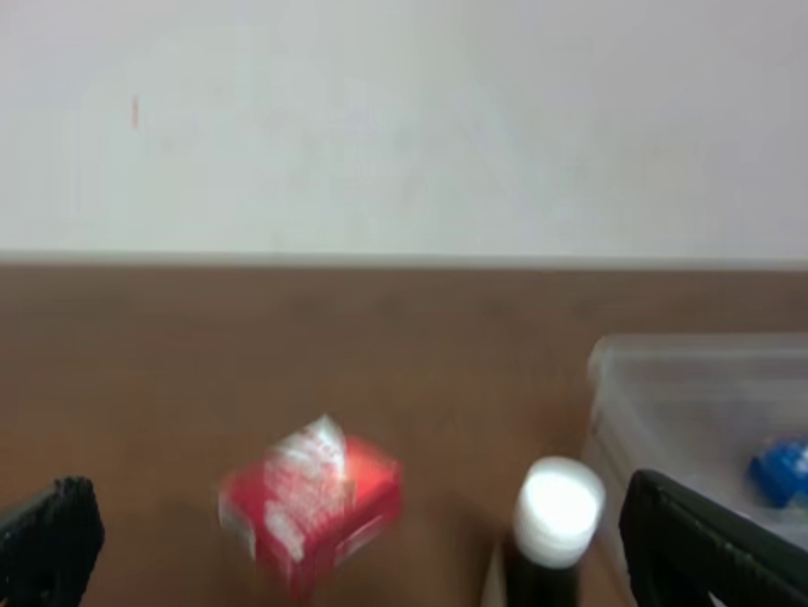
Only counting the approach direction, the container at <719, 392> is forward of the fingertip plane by 0.250 m.
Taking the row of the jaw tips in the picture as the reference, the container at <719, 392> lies above it.
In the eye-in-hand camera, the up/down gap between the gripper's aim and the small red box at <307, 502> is 0.160 m down.
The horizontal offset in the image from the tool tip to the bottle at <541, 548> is 0.075 m to the right.
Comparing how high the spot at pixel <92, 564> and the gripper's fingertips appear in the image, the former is lower.
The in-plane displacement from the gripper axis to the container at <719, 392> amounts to 0.263 m to the right and 0.152 m down.
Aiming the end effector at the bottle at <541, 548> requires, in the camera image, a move down.
